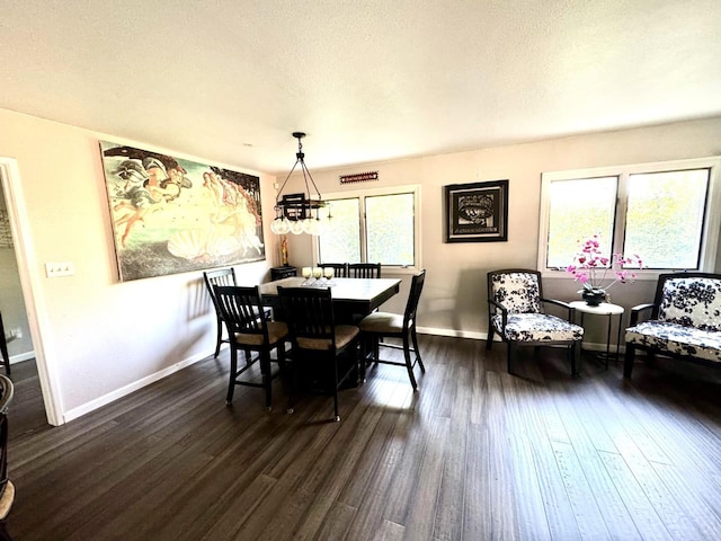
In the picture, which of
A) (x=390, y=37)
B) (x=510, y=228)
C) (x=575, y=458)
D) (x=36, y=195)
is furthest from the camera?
(x=510, y=228)

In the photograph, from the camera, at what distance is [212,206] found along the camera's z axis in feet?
11.7

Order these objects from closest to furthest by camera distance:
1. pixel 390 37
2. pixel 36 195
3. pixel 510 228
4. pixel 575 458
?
pixel 390 37 → pixel 575 458 → pixel 36 195 → pixel 510 228

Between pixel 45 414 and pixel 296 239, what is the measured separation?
3251 mm

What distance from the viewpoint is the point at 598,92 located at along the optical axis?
82.5 inches

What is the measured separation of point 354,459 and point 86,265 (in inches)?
105

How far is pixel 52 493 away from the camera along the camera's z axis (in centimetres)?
169

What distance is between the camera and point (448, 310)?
3.93 meters

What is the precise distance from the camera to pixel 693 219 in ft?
9.69

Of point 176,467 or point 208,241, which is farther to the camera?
point 208,241

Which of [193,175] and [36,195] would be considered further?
[193,175]

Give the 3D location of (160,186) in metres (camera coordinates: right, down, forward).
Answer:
(-2.05, -0.86, 3.01)

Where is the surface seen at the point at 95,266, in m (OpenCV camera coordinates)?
(-2.30, -0.03, 2.54)

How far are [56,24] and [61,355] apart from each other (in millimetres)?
2295

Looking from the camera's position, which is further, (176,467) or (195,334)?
(195,334)

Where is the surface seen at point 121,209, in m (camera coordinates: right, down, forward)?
(-2.19, -0.56, 2.69)

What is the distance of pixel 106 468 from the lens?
187 centimetres

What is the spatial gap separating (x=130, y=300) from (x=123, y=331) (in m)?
0.30

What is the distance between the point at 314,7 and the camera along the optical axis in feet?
4.04

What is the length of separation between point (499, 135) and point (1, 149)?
4085 mm

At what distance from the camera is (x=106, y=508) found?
62.3 inches

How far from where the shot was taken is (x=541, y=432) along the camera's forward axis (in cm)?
204

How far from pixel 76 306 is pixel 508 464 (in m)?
3.42
